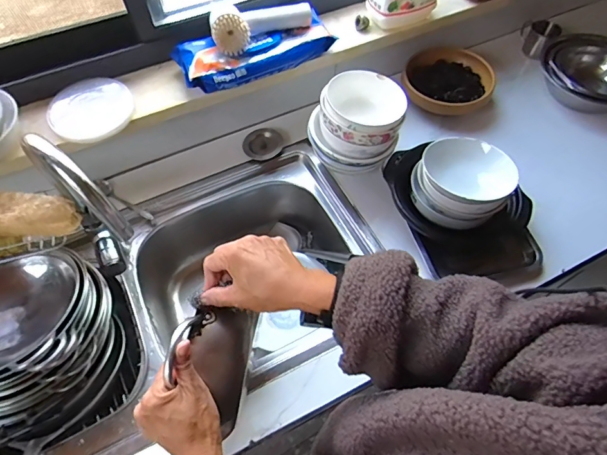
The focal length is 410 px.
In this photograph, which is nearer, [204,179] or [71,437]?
[71,437]

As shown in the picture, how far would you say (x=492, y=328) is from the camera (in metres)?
0.337

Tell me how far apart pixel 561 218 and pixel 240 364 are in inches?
33.78

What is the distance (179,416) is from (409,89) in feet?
2.597

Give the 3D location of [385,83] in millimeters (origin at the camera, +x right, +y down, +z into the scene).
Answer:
(153, -268, 762)

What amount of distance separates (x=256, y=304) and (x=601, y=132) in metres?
0.895

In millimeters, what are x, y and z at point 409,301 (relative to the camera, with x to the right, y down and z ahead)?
(99, 69, 381)

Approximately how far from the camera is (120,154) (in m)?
0.837

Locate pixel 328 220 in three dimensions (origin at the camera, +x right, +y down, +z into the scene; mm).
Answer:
(52, -15, 859)

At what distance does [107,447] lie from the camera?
1.974ft

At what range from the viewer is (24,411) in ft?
1.891

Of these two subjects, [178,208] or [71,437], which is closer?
[71,437]

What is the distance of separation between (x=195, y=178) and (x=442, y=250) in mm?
517

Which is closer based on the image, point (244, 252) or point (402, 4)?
point (244, 252)

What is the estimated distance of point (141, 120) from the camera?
0.759 m

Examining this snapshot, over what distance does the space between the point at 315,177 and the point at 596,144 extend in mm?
621

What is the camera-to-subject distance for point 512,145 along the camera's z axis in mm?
985

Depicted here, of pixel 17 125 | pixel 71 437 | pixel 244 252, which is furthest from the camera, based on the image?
pixel 17 125

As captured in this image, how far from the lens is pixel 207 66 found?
2.464 feet

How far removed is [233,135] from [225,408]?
58.2 cm

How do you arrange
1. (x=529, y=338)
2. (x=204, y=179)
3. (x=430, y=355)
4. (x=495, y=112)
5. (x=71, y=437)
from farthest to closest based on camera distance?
1. (x=495, y=112)
2. (x=204, y=179)
3. (x=71, y=437)
4. (x=430, y=355)
5. (x=529, y=338)

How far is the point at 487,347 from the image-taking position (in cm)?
33.4

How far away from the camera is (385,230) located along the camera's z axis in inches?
30.68
